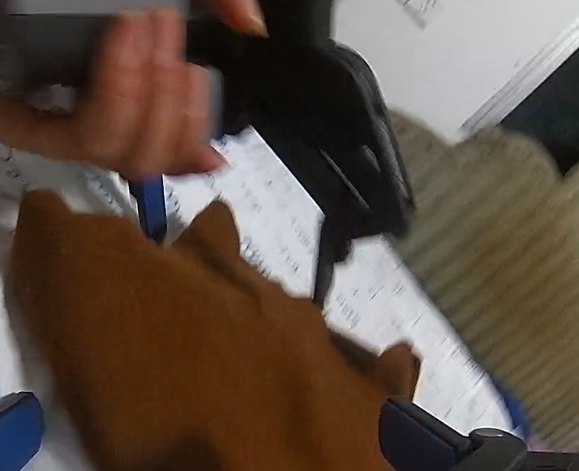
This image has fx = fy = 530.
Work out how far the olive padded headboard at pixel [535, 254] is from the camera's viewpoint. [m] A rough figure will do. Answer in JSON. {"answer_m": 1.5}
How much farther from the viewer is point [420, 77] than point [107, 6]? [m] A rough figure will do. Answer in JSON. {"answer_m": 1.2}
Point [157, 137] or point [491, 301], which one's closer? Answer in JSON. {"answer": "point [157, 137]"}
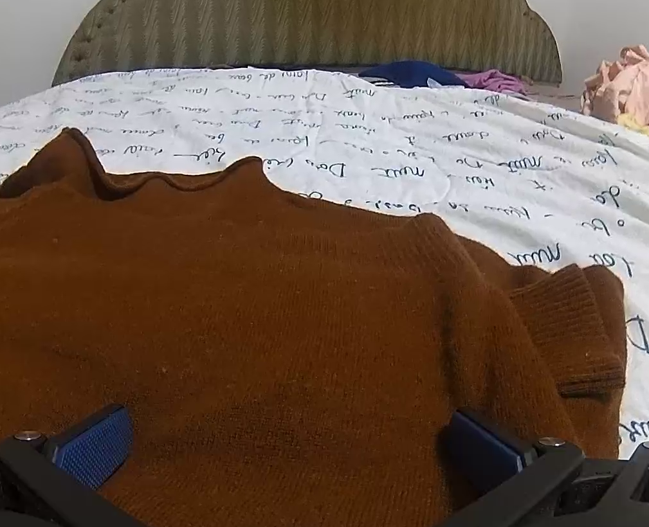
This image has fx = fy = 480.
Work out how far the white bedsheet at pixel [426, 152] is from the camera's viewpoint. [m] A rough figure will do. Answer in JSON. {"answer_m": 0.4}
How much farther from the viewer is point [546, 60] than point [498, 452]? [m] A rough figure will do. Answer in JSON. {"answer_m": 1.8}
Point [314, 180] or point [91, 38], which one's closer? Answer in JSON. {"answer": "point [314, 180]"}
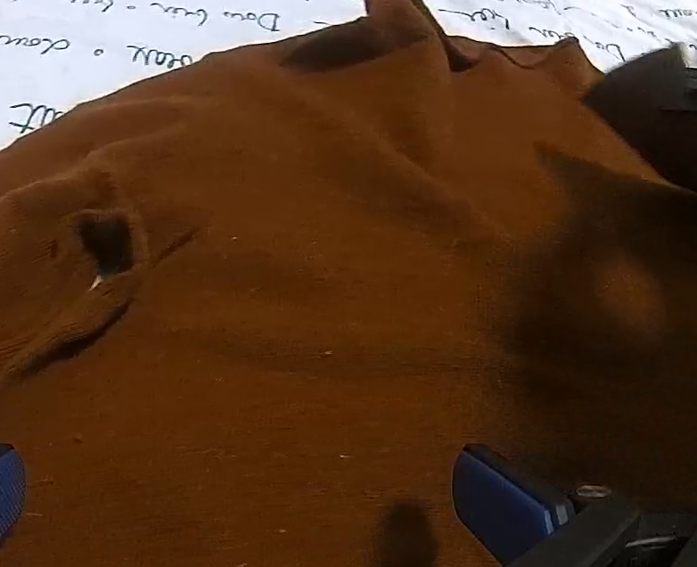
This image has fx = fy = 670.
Work out how far point [382, 291] is from the camera's viewpoint. [m] A rough figure will do. Answer in JSON. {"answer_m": 0.2}
How much farther from the viewer is point [580, 0] than point [4, 341]? [m] A rough figure will do. Answer in JSON. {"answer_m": 0.4}
Point [80, 399] or the brown garment at pixel [293, 277], which one's closer? Answer in JSON. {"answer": "point [80, 399]"}
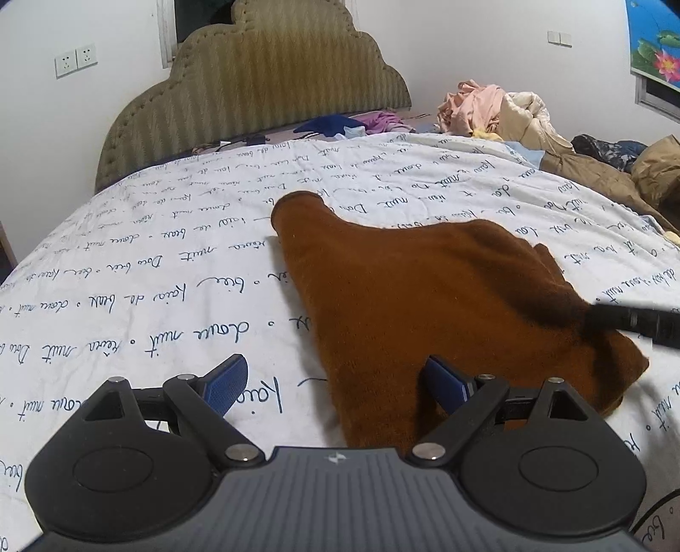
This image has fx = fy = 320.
Work out how far the headboard at pixel [264, 85] is from the camera's viewpoint. [m] A rough figure will do. Answer in JSON. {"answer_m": 1.2}
How much farther from the viewer is point [455, 61] than point [532, 67]? [m] A rough figure will do. Answer in JSON. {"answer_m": 0.3}
The bed at pixel [128, 297] or the brown garment at pixel [429, 306], which one's closer? Answer in JSON. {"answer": "brown garment"}
